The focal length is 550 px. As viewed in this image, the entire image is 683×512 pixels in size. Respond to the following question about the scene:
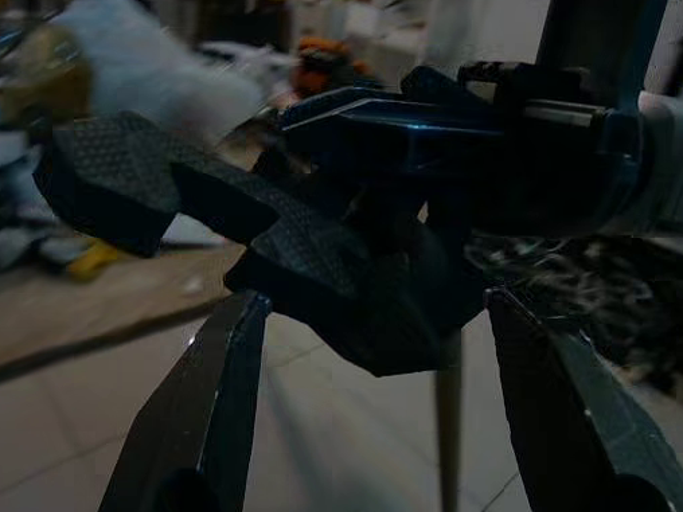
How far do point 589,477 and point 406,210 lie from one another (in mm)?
87

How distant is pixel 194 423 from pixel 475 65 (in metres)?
0.14

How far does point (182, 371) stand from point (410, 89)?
0.12m

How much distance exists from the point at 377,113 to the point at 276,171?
3.2cm

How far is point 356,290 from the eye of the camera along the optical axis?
129mm

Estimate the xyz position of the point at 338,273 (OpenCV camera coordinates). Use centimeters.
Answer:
(-0.1, 0.4, 12.9)

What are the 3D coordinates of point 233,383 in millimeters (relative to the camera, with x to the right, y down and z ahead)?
(-16, 19, 81)

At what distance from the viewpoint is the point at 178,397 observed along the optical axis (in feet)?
0.25

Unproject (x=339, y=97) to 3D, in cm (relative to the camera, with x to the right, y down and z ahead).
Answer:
(0.0, -4.3, 14.5)

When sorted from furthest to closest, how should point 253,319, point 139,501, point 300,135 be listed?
point 300,135, point 253,319, point 139,501

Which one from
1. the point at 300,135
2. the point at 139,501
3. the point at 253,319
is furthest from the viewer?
the point at 300,135

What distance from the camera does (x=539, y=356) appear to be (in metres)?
0.09

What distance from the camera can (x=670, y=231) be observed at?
0.20 m

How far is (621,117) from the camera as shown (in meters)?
0.15

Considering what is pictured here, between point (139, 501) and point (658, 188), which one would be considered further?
point (658, 188)

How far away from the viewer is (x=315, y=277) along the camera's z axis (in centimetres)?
12.5

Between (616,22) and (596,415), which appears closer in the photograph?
(596,415)

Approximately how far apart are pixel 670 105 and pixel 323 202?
0.418 ft

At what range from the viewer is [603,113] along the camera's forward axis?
5.80 inches

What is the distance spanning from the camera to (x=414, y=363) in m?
0.13

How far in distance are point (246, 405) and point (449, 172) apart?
9.1cm

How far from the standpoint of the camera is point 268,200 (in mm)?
130

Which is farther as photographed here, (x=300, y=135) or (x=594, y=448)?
(x=300, y=135)
